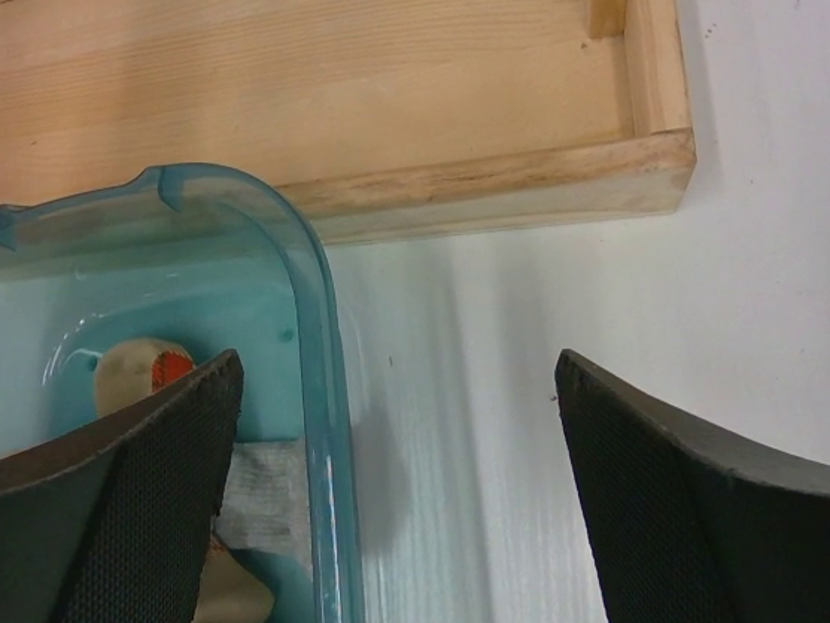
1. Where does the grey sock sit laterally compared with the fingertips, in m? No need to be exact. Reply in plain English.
Measured left/right from the fingertips, the grey sock sits 0.06 metres to the left.
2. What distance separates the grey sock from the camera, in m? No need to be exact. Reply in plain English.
The depth of the grey sock is 0.27 metres.
